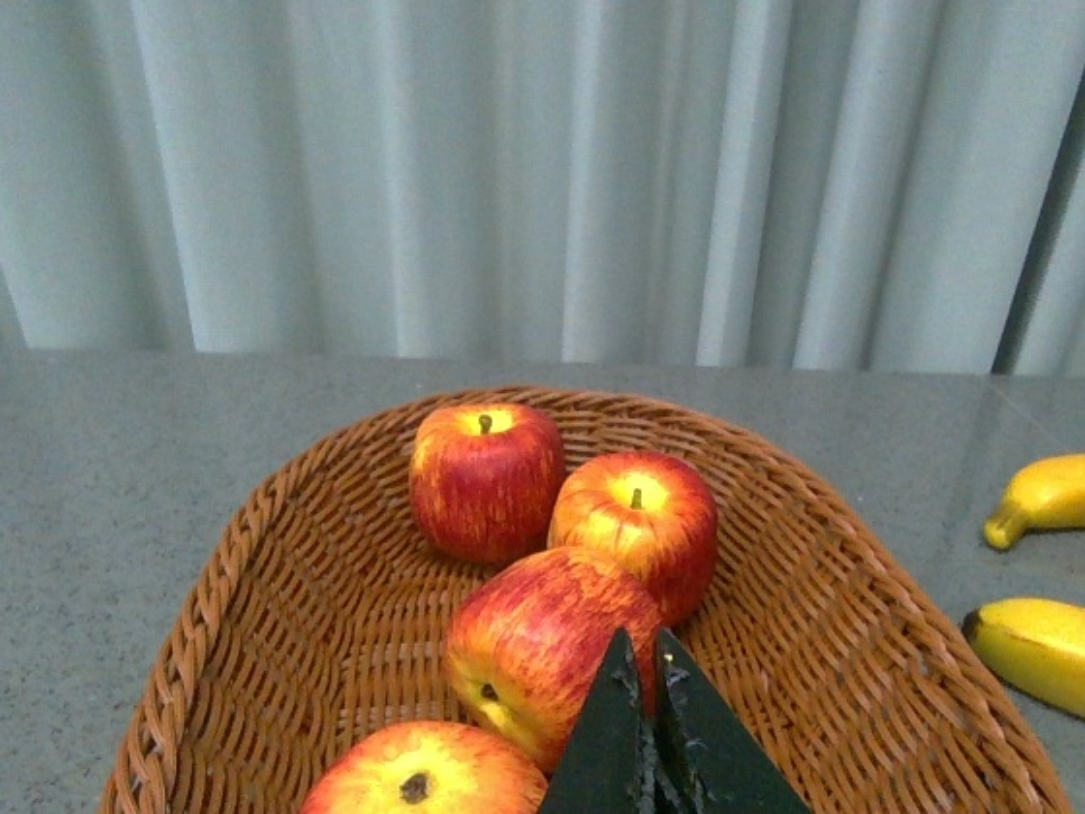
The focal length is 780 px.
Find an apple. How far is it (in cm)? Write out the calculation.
Location: (640, 504)
Endpoints: (572, 474), (714, 568)
Span in pixels = sqrt((714 - 572)^2 + (568 - 474)^2) = 170 px
True span: about 6.6 cm
Depth = focal length * true span / span in pixels = 780 * 6.6 / 170 = 30.3 cm
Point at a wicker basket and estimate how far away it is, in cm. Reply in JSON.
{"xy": [305, 640], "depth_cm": 28.8}
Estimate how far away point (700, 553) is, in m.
0.290
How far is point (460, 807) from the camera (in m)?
0.166
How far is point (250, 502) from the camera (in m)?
0.306
